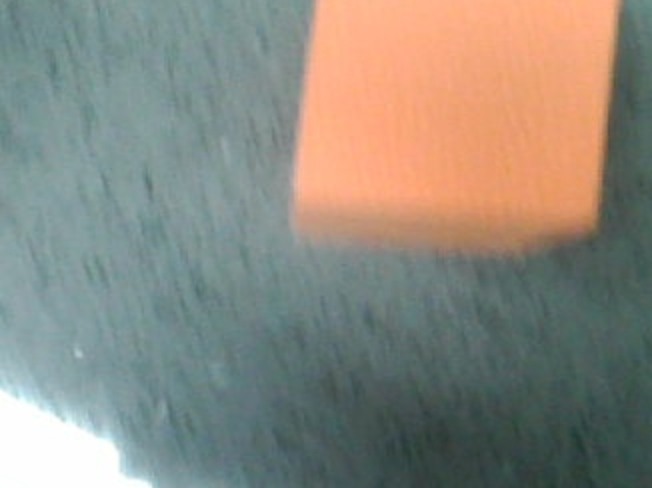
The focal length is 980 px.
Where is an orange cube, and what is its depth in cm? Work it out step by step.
Position in the image: (453, 123)
Endpoints: (307, 69), (609, 99)
Size in pixels = √((609 − 307)² + (99 − 69)²) = 303 px
Physical size ≈ 6.0 cm
Distance = focal length × physical size ÷ size in pixels = 980 × 6.0 ÷ 303 = 19.4 cm
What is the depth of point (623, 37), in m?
0.258
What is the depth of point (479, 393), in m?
0.257
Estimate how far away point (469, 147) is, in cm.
19.9
